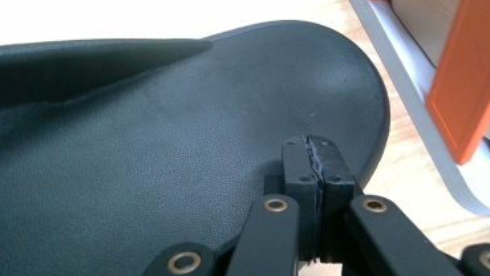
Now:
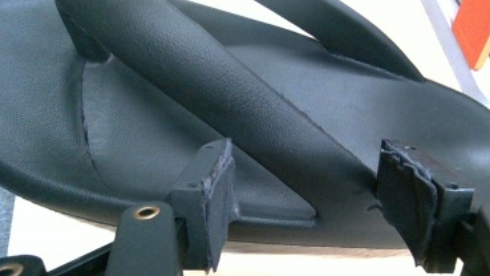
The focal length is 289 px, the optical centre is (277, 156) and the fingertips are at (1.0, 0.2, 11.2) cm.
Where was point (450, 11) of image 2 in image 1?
[421, 75]
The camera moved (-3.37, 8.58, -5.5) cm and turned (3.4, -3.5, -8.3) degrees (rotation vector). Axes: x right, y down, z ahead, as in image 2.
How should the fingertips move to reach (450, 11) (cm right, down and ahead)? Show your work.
Match in image 1: (421, 75)
Lens distortion: small
With the camera's turn undone = (421, 75) rotated by (-3.4, 3.5, 8.3) degrees = (451, 114)
Shift in y = 114 - 11 = 103 px
Pixels from centre = 114 - 156 = -42 px
Depth = (focal length * move down - pixels from centre * move ahead) / shift = (289 * 8.58 - (-42) * (-5.5)) / 103 = (2479.62 - 231) / 103 = 2248.62 / 103 = 21.8 cm
Right of the camera ≈ 13.2 cm
Down from the camera ≈ -11.1 cm
From the fingertips = (right, down, depth) - fingertips = (13.2, -11.1, 21.8) - (1.0, 0.2, 11.2) = (12.2, -11.3, 10.6) cm
Between the fingers? no
